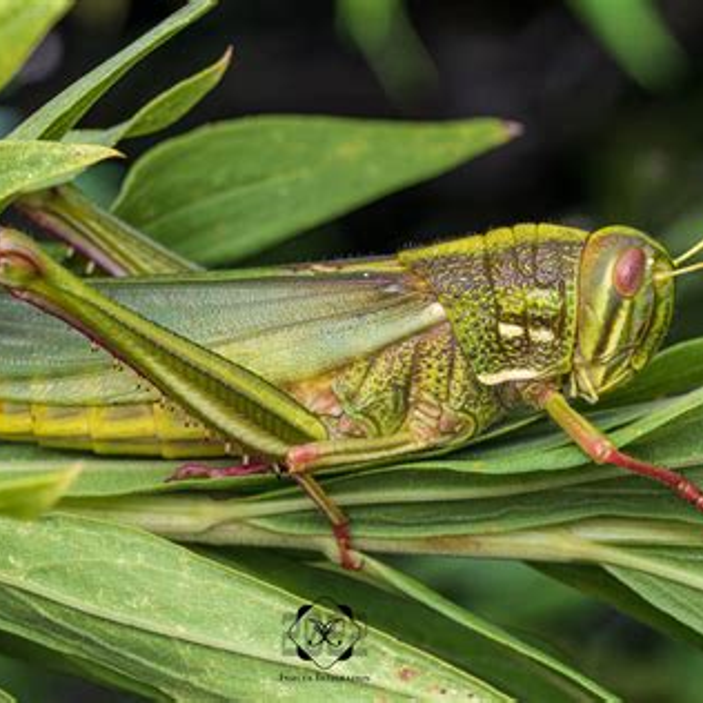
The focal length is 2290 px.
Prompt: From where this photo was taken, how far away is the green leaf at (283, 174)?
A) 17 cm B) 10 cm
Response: A

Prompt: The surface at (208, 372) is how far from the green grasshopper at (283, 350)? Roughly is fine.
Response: 1 cm.

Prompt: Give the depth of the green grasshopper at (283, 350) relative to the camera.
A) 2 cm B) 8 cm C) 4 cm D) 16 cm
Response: D

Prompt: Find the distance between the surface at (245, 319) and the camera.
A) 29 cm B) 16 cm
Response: B

